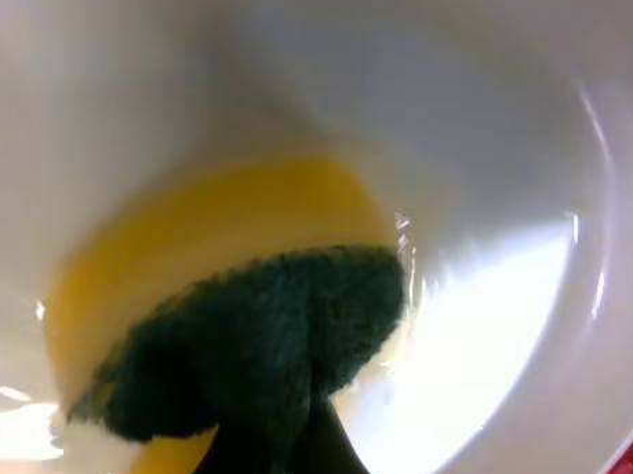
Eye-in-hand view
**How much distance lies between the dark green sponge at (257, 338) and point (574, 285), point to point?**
Roughly 0.085 metres.

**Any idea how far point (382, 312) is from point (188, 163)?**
Close to 0.053 metres.

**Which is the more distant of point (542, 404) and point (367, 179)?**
Point (542, 404), by depth.

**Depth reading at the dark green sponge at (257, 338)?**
About 0.081 metres.

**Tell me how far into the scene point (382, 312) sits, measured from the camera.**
Its depth is about 0.100 metres.

